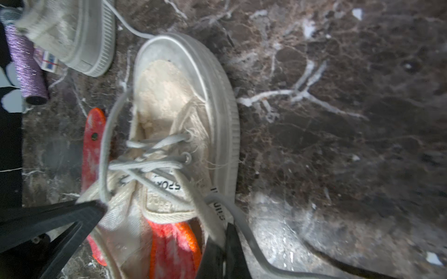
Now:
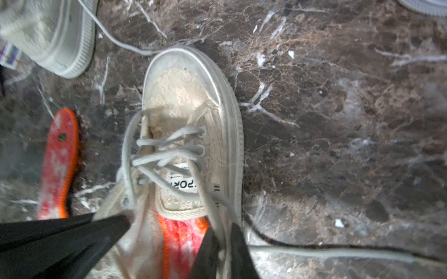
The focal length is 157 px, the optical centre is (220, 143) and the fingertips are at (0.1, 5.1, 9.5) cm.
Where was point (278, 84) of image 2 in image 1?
[335, 61]
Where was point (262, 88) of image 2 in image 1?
[310, 68]
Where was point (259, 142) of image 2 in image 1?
[306, 141]
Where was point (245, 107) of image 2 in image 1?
[287, 96]
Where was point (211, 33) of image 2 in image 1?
[240, 4]
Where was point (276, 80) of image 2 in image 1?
[333, 55]
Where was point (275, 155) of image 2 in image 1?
[329, 158]
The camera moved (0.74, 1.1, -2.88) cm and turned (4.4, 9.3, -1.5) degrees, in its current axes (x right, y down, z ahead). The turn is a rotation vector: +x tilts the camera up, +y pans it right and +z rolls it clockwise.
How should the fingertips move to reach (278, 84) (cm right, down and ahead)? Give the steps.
In image 1: (335, 61)
Lens distortion: small
With the camera's turn undone = (335, 61) rotated by (-4.4, -9.3, 1.5) degrees = (298, 85)
Shift in x = 298 - 278 = 20 px
Pixels from centre = 298 - 220 = 78 px
Depth = (focal length * move right - pixels from centre * move ahead) / shift = (157 * 0.74 - 78 * (-2.88)) / 20 = (116.18 - (-224.64)) / 20 = 340.82 / 20 = 17.0 cm
Right of the camera ~ 6.3 cm
Down from the camera ~ -5.9 cm
Offset = (right, down, depth) - fingertips = (6.3, -5.9, 17.0) - (0.1, 5.1, 9.5) = (6.2, -11.0, 7.5) cm
Is that point where the fingertips would close? no
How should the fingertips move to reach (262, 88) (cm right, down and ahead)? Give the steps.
In image 1: (310, 68)
Lens distortion: small
With the camera's turn undone = (310, 68) rotated by (-4.4, -9.3, 1.5) degrees = (278, 89)
Shift in x = 278 - 262 = 16 px
Pixels from centre = 278 - 220 = 58 px
Depth = (focal length * move right - pixels from centre * move ahead) / shift = (157 * 0.74 - 58 * (-2.88)) / 16 = (116.18 - (-167.04)) / 16 = 283.22 / 16 = 17.7 cm
Right of the camera ~ 4.6 cm
Down from the camera ~ -5.8 cm
Offset = (right, down, depth) - fingertips = (4.6, -5.8, 17.7) - (0.1, 5.1, 9.5) = (4.5, -10.9, 8.2) cm
Is that point where the fingertips would close? no
